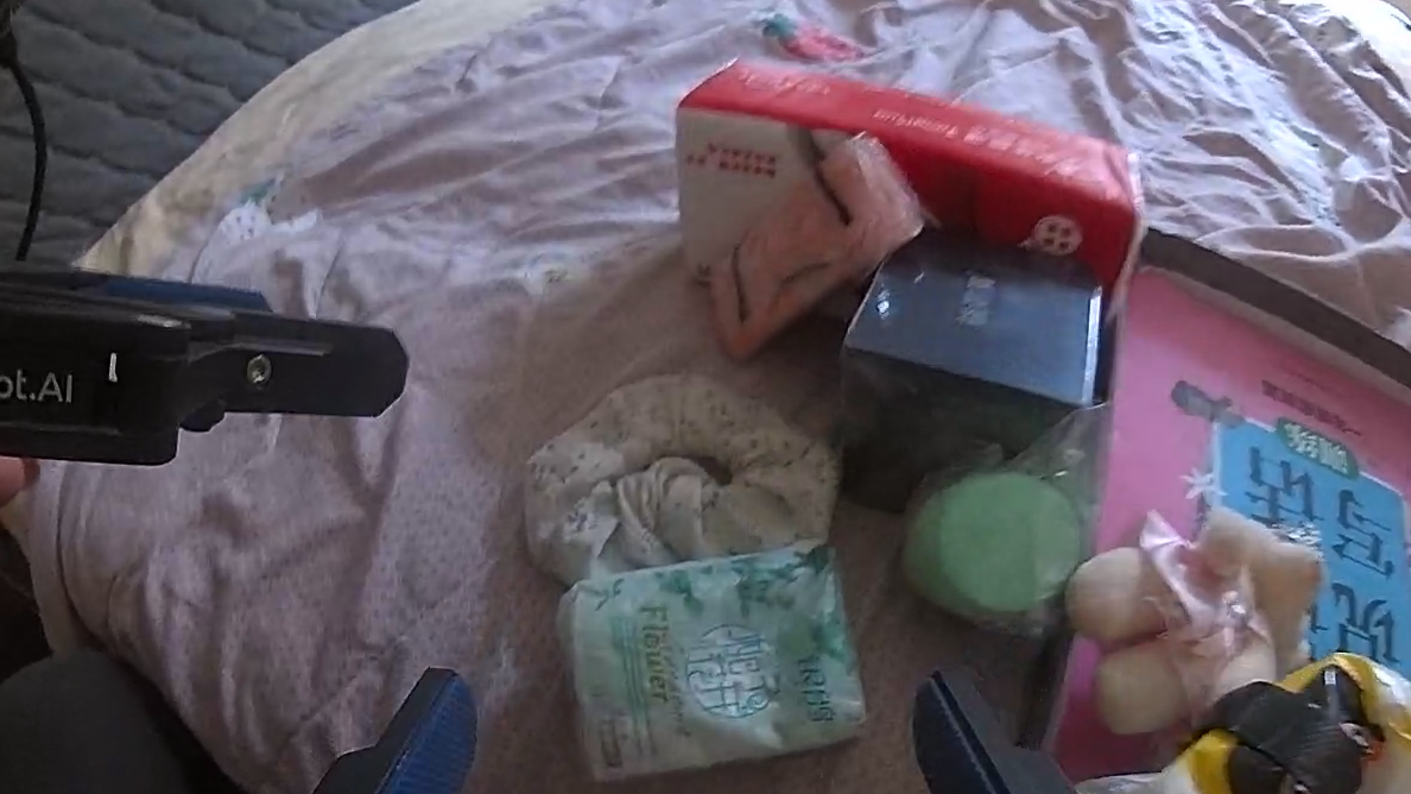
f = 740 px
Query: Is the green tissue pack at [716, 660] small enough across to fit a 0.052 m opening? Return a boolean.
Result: False
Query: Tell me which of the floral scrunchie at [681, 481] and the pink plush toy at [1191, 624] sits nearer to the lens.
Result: The pink plush toy.
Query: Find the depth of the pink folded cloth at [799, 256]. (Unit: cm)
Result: 24.8 cm.
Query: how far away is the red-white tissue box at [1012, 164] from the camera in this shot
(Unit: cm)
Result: 22.1 cm.
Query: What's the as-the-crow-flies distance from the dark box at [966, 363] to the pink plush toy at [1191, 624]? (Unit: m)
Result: 0.095 m.
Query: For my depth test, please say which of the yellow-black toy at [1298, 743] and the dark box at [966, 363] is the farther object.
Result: The dark box.
